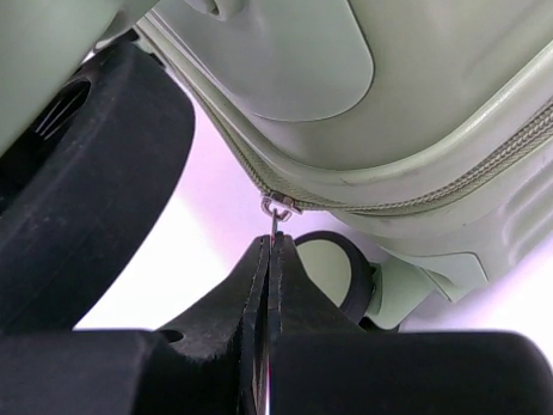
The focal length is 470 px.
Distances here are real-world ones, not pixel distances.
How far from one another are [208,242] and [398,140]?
0.223 m

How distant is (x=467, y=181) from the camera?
0.448ft

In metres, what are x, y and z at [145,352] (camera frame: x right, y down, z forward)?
(-0.009, 0.010, 0.034)

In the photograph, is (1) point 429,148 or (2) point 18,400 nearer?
(2) point 18,400

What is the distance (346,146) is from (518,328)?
140 millimetres

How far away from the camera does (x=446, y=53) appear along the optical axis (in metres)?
0.110

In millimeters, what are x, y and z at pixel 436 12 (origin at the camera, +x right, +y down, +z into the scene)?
(36, -44, 104)

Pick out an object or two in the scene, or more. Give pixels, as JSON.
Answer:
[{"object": "luggage", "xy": [480, 16]}]

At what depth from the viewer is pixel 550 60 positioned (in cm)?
12.2

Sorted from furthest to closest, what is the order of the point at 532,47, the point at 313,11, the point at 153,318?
the point at 153,318
the point at 532,47
the point at 313,11

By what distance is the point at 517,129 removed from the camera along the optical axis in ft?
0.429

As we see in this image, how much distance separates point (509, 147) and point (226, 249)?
8.49 inches

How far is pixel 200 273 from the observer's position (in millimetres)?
321

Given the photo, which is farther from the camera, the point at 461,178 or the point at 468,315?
the point at 468,315

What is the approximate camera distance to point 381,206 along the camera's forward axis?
143 millimetres

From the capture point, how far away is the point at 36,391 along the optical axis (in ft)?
0.106

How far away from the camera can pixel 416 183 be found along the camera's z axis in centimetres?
13.3

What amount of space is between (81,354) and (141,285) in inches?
12.75
